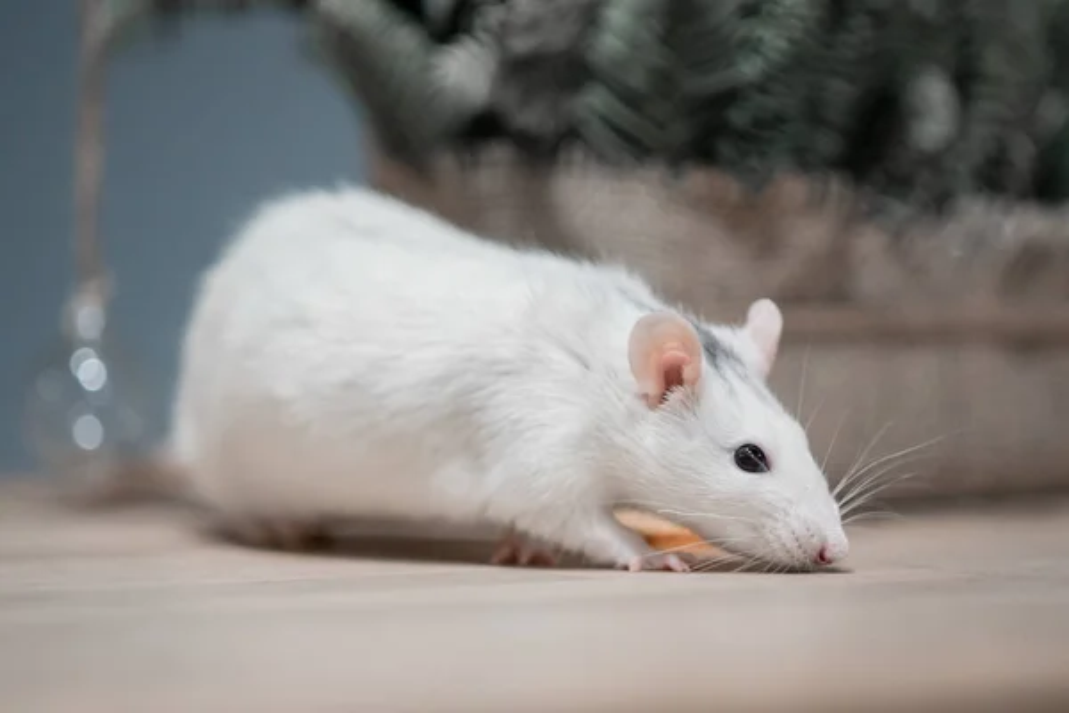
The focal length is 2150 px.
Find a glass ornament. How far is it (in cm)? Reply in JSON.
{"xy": [86, 403], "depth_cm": 78.9}
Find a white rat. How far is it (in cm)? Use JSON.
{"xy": [481, 393], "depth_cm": 56.1}
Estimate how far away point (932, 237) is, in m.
0.654
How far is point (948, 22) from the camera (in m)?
0.658
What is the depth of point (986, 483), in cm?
66.7
